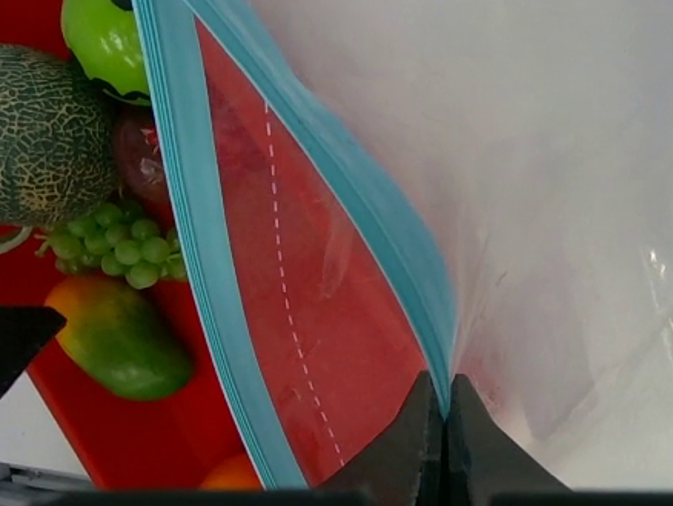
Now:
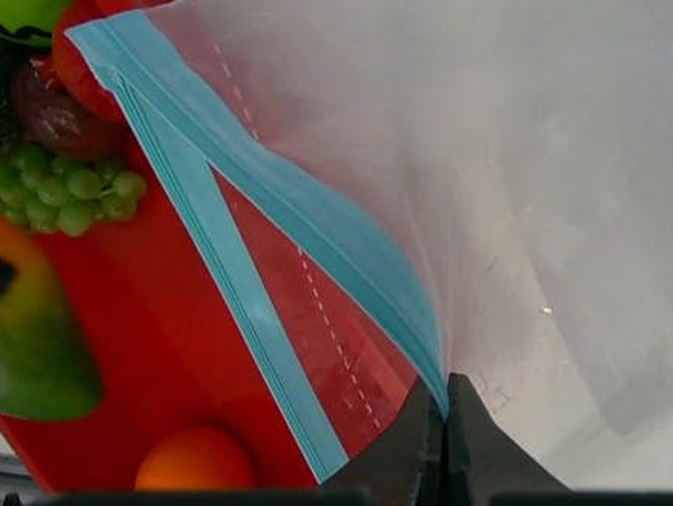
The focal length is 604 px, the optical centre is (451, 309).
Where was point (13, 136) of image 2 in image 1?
[107, 181]
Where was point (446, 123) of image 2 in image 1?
[501, 186]
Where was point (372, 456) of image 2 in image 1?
on the gripper
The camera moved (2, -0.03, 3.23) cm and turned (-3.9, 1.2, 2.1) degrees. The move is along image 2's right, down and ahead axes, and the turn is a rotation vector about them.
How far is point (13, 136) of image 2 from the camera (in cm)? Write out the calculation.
Match in image 1: (107, 181)
Lens distortion: too large to triangulate
Depth by eye: about 35.7 cm
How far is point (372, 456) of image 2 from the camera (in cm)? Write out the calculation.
Match in image 1: it moves with the camera, so can't triangulate
Depth by eye: about 9.3 cm
